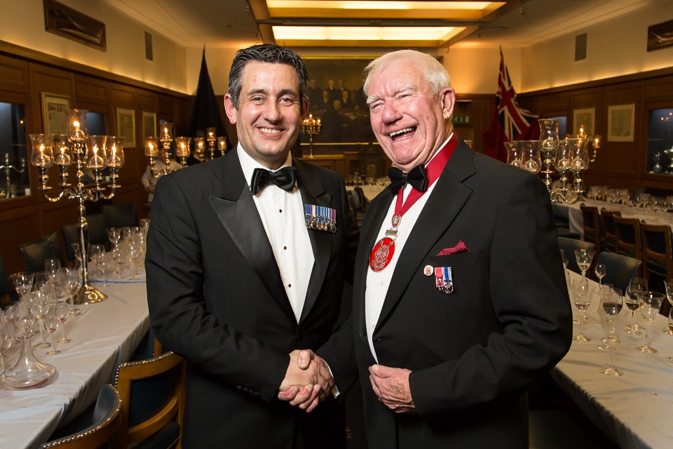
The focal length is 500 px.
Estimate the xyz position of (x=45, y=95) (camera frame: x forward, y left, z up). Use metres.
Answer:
(7.27, 4.20, 1.86)

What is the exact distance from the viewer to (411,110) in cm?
159

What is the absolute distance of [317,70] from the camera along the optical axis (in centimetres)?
1441

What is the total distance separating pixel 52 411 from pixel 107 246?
5000 mm

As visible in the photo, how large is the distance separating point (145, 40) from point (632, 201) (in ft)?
33.5

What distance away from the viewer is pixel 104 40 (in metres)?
9.11

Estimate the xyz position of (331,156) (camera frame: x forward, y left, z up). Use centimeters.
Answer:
(1462, 15, 199)

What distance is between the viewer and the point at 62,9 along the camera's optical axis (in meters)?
7.67

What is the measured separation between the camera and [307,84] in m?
1.96

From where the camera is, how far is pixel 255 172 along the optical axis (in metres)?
1.86

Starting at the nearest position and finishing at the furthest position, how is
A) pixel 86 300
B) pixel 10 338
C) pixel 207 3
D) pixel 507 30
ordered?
1. pixel 10 338
2. pixel 86 300
3. pixel 207 3
4. pixel 507 30

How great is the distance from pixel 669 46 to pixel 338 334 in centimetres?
1033

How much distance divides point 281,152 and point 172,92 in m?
11.9

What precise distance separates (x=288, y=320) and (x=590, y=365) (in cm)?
136

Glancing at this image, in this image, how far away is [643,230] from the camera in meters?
5.38

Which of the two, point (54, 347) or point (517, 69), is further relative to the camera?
point (517, 69)

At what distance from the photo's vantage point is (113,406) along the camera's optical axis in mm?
1679

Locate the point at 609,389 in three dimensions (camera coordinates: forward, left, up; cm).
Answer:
(196, -106, -64)

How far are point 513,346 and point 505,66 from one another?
14034 mm

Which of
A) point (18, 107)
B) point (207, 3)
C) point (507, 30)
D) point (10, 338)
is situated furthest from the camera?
point (507, 30)

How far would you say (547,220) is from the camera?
1.37 metres

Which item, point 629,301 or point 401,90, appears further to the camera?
point 629,301

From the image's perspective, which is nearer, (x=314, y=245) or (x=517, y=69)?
(x=314, y=245)
